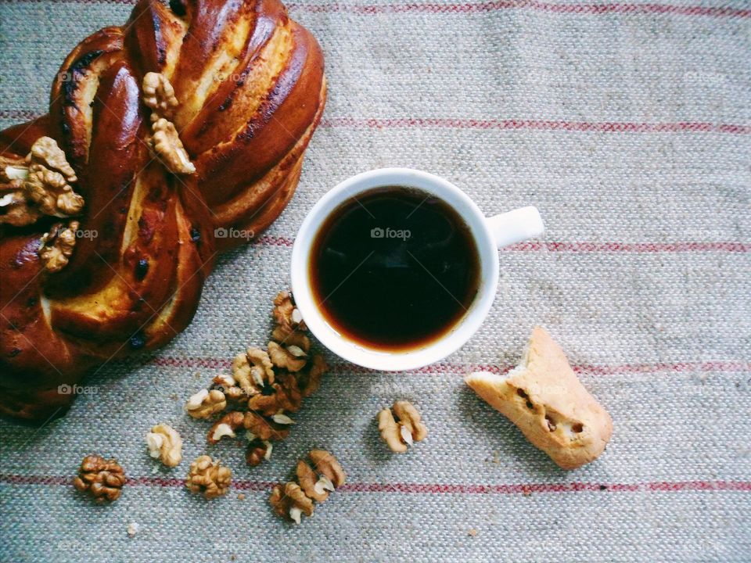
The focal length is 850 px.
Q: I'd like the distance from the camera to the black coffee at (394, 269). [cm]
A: about 36.2 centimeters
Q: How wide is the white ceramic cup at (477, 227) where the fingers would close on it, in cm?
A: about 8.3 centimeters
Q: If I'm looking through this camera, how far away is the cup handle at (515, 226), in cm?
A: about 35.6 centimeters
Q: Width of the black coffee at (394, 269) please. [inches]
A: about 2.8 inches
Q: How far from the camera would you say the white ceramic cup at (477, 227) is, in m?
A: about 0.355 meters
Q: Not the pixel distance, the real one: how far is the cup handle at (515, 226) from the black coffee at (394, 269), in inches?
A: about 2.1 inches
